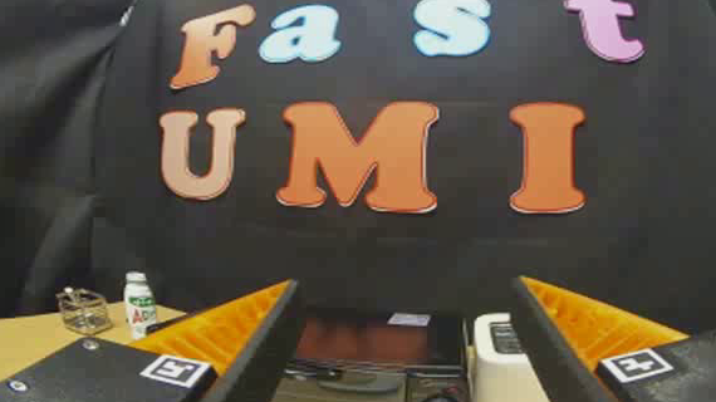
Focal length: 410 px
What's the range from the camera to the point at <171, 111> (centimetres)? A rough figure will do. 106 centimetres
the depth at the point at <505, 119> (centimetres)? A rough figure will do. 83 centimetres
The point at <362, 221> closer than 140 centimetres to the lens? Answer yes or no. yes
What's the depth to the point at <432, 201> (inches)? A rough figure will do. 34 inches
